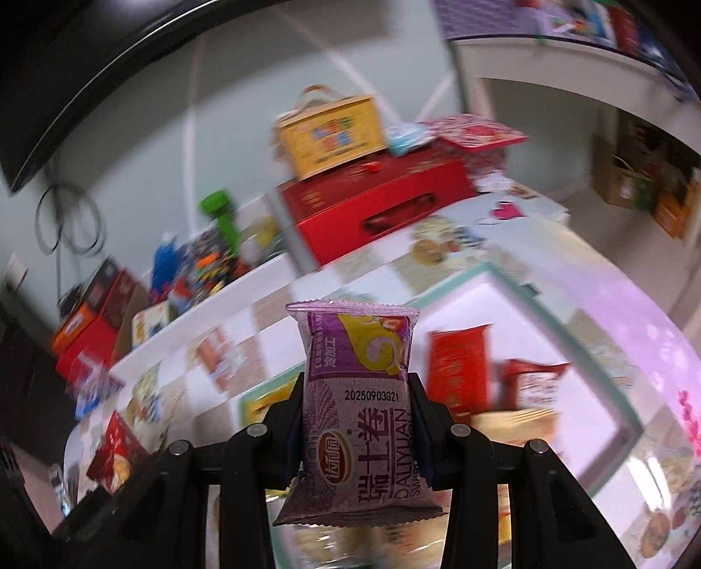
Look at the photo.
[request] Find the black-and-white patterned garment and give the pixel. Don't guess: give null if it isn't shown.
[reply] null
